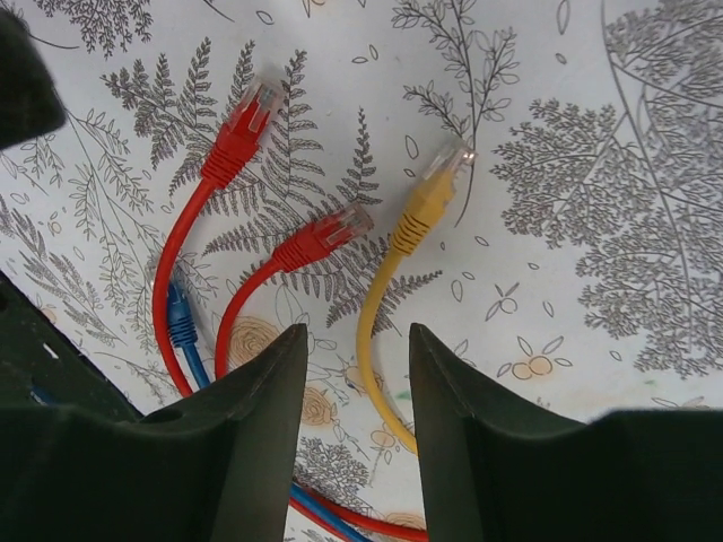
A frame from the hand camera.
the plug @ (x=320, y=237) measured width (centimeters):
1.4
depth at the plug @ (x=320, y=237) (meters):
0.175
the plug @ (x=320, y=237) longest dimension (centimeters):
4.2
